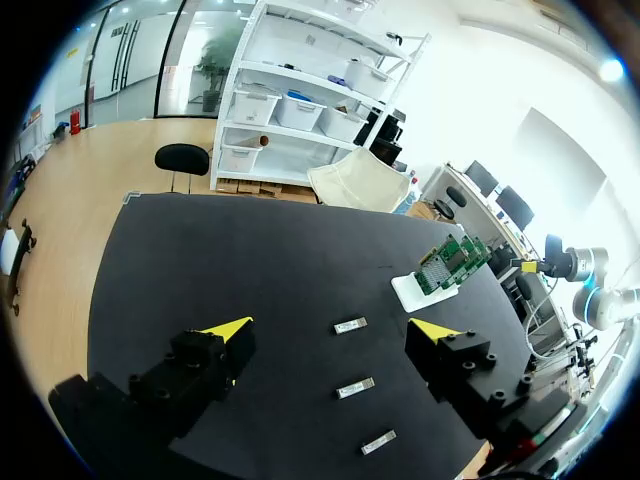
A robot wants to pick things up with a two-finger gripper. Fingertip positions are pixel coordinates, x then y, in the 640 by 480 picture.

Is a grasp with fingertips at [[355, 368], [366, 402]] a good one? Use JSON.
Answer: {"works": true}

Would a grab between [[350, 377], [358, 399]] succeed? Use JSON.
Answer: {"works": true}

